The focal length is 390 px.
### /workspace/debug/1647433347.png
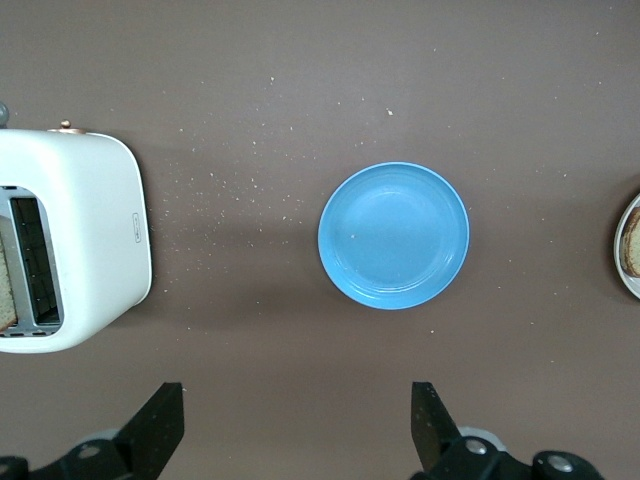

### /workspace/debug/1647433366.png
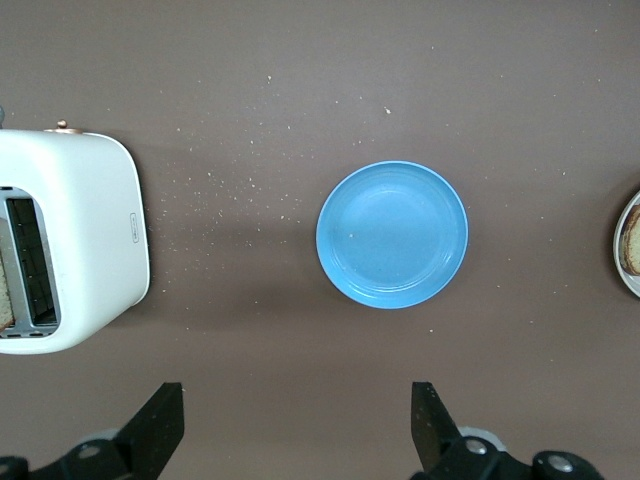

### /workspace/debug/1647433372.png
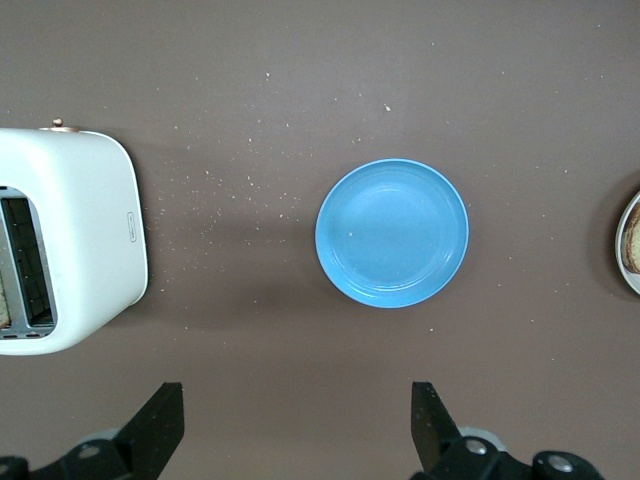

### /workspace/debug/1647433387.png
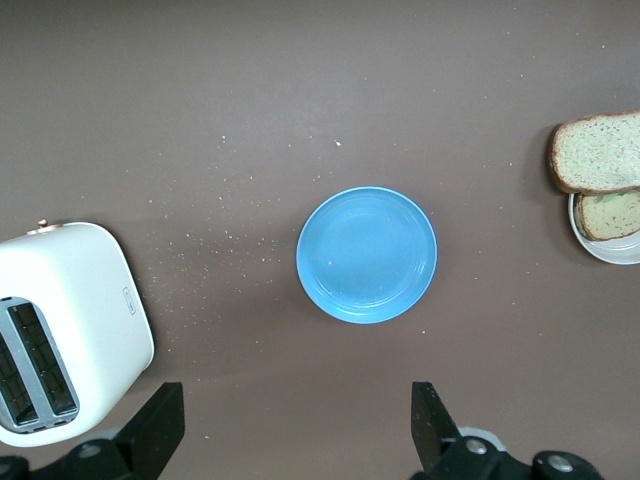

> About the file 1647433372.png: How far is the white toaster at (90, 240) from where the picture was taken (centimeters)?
Around 39.2cm
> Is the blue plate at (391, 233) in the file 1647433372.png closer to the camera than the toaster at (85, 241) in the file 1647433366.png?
Nope
